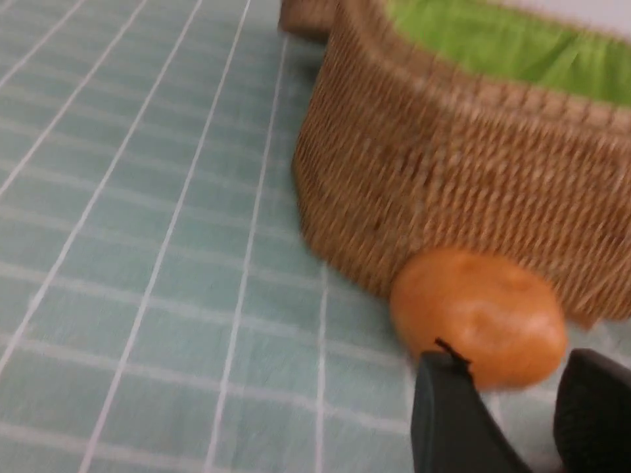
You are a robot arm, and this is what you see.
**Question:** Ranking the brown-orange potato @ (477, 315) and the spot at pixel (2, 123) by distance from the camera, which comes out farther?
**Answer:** the spot at pixel (2, 123)

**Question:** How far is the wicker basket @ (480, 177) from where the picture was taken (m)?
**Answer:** 0.32 m

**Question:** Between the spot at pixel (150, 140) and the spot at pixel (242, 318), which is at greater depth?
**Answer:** the spot at pixel (150, 140)

